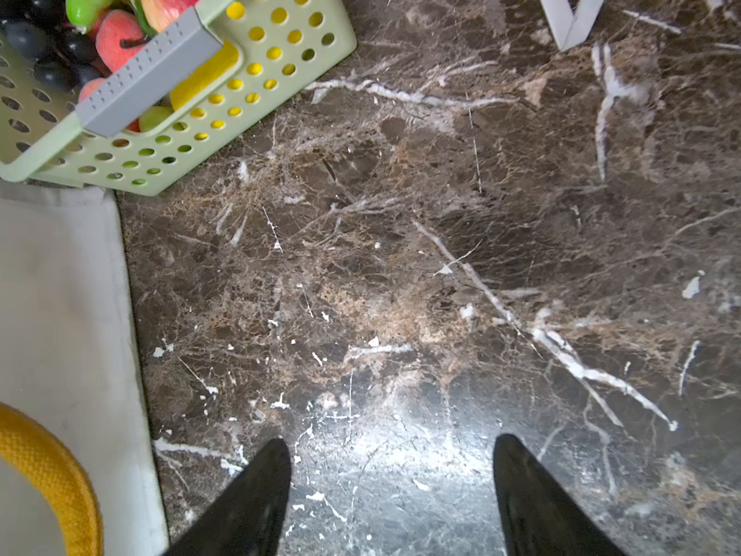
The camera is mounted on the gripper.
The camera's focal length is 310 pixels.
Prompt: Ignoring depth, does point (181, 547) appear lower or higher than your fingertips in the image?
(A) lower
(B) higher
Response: (A)

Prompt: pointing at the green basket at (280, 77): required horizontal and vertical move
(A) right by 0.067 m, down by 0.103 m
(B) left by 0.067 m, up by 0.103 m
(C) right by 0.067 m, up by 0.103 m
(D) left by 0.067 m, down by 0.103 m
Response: (B)

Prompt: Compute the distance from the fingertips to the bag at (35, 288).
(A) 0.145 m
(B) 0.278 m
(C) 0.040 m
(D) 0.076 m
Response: (B)

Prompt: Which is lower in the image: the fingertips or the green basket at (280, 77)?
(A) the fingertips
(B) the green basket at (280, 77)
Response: (A)

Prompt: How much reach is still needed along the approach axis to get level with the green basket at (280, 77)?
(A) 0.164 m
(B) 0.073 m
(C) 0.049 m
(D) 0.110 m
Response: (A)

